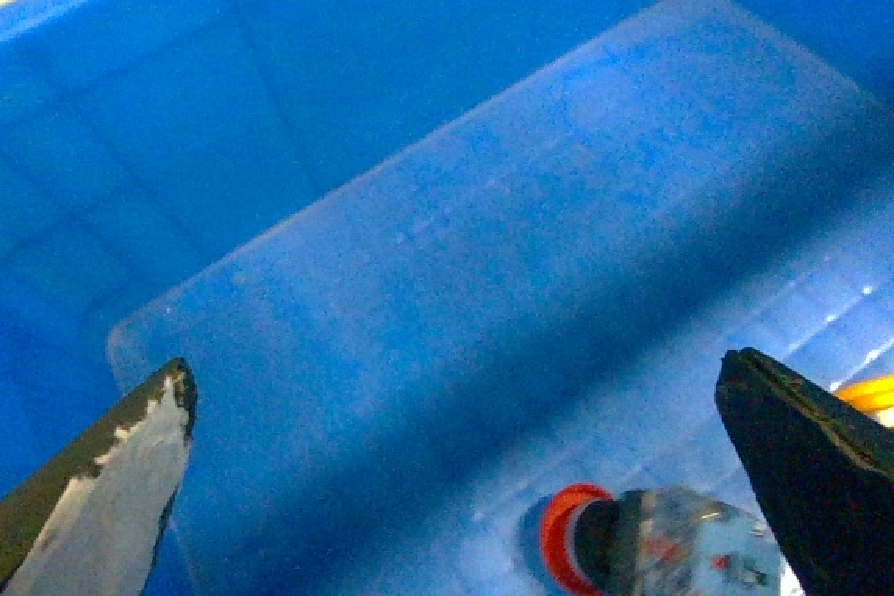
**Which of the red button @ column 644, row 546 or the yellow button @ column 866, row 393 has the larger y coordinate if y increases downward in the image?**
the red button

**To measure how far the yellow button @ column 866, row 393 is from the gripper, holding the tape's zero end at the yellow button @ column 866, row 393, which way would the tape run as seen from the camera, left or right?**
left

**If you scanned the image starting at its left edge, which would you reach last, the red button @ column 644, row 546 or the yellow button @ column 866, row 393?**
the yellow button

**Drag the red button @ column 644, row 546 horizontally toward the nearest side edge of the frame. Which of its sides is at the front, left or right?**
right

